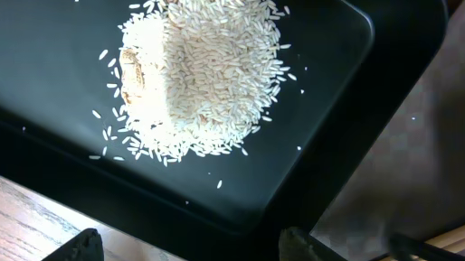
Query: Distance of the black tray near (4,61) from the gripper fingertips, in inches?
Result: 6.2
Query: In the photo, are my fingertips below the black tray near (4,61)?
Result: yes
